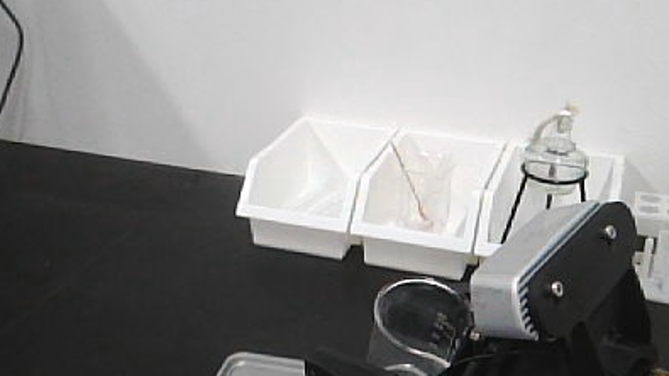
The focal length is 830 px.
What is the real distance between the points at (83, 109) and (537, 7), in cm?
77.6
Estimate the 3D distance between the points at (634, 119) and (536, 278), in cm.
90.8
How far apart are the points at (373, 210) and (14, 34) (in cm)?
75.8
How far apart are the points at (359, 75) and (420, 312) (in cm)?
84.5
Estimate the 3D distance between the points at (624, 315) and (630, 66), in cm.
83.9
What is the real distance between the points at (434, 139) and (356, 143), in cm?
12.1
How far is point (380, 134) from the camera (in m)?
1.233
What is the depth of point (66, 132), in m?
1.458
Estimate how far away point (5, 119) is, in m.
1.497
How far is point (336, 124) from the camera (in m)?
1.261
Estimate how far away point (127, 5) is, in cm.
131.2
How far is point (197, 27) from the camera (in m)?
1.281
